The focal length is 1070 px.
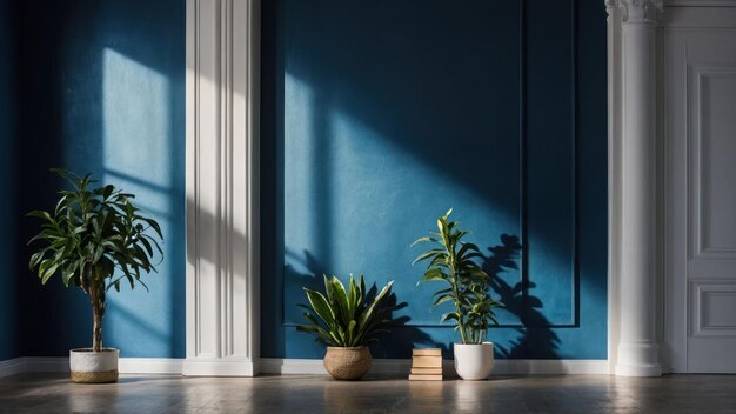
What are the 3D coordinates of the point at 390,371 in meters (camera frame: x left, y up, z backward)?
(-0.15, -1.08, -7.08)

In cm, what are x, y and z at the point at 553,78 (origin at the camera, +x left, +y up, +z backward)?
(-123, 85, -712)

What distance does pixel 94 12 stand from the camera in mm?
7336

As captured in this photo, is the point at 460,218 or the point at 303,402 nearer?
the point at 303,402

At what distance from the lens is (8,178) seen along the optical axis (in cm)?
716

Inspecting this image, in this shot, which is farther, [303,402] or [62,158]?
[62,158]

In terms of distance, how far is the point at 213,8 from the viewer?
280 inches

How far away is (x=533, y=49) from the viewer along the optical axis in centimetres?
714

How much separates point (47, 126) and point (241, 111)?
1393 millimetres

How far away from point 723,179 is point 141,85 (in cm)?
394

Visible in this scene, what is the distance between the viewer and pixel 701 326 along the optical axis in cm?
706

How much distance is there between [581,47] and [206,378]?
328 centimetres

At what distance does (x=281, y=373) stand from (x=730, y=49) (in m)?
3.67

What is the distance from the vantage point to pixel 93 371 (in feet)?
21.7

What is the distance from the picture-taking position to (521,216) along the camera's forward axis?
23.2ft

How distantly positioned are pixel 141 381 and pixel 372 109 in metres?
2.31

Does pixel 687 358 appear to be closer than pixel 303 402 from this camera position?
No

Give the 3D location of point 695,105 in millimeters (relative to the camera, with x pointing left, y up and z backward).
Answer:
(-2165, 672, -7098)

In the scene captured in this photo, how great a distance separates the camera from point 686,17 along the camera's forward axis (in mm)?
7137

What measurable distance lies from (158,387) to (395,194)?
6.50 ft

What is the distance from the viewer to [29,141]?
24.1 ft
